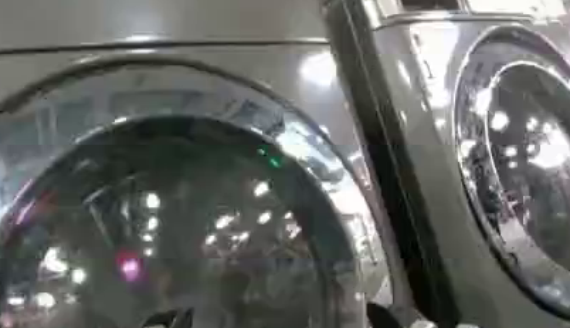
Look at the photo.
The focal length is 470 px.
Which is further into the scene, pixel x=115, y=41 or pixel x=389, y=252? pixel x=389, y=252
Which has the lower depth value, pixel x=304, y=172 or the dryer door near x=149, y=253? the dryer door near x=149, y=253
Quick one: depth of pixel x=202, y=114? roughly 54.9 cm
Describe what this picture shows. Two shiny grey front-loading laundry machines stand side by side, with many bright lights reflected in their round glass doors and dark gripper tips at the bottom edge.
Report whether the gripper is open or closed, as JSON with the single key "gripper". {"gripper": "open"}
Depth of pixel x=426, y=284 from the viewer? roughly 79.1 cm
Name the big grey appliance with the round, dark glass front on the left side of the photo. A front-loading laundry machine
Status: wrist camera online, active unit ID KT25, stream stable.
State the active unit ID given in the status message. The active unit ID is KT25.
